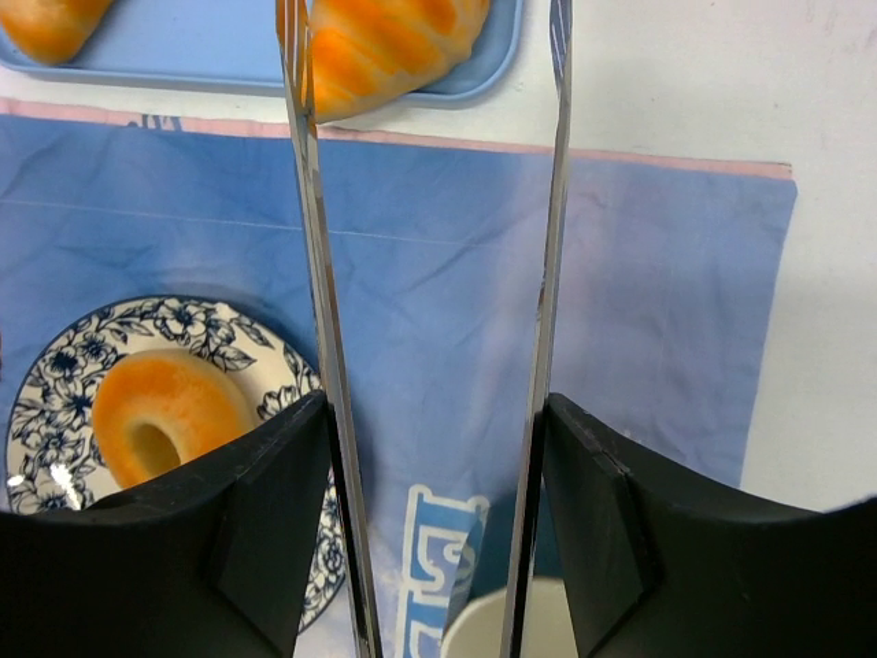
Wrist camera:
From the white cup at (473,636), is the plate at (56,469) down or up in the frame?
up
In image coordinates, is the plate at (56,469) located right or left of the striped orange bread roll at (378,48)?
left
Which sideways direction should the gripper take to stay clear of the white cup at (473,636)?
left
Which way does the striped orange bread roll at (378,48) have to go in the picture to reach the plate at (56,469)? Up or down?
down
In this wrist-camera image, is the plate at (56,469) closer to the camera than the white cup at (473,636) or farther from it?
farther
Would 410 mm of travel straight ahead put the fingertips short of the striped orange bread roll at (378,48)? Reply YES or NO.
NO
